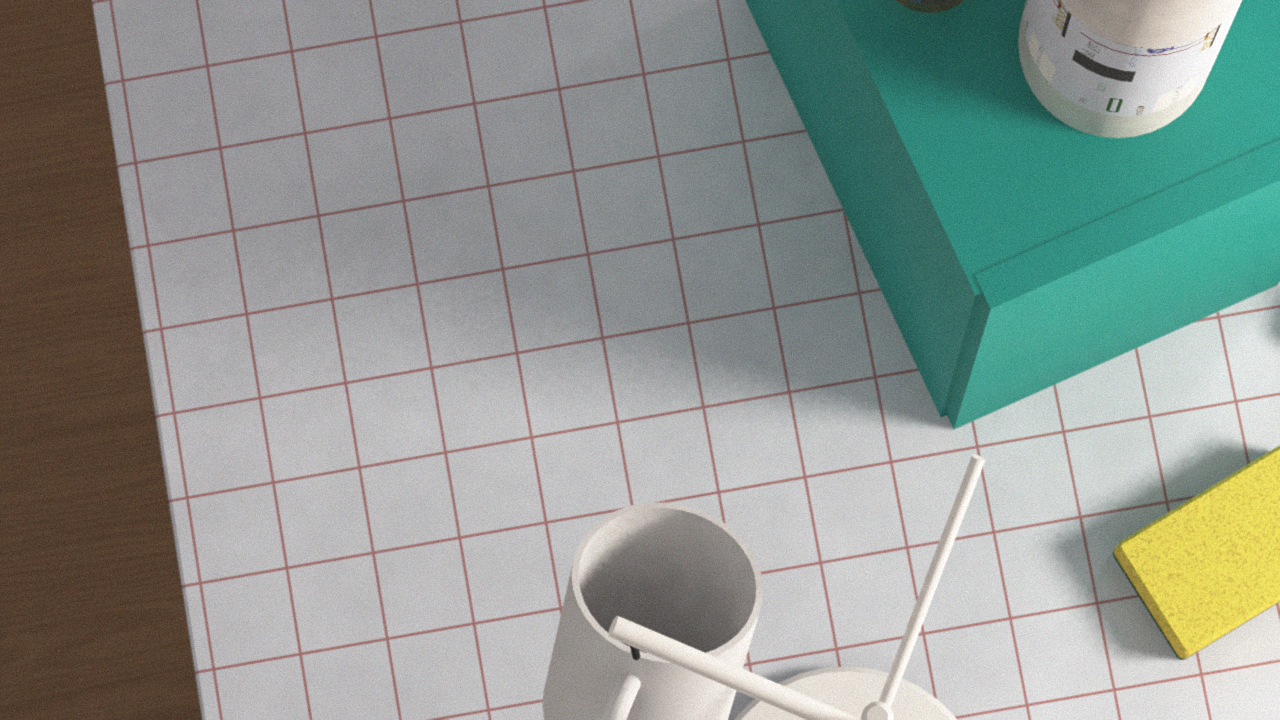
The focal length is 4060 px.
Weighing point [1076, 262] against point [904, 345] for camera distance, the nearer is point [1076, 262].
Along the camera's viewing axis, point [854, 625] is 2.11 m out.
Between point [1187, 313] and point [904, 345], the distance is 0.15 m.
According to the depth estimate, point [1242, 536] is 2.09 m from the camera.
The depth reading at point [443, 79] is 2.17 m.
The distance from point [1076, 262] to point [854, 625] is 0.36 m.
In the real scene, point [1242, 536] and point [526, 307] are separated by 0.39 m, point to point.
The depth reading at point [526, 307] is 2.15 m.
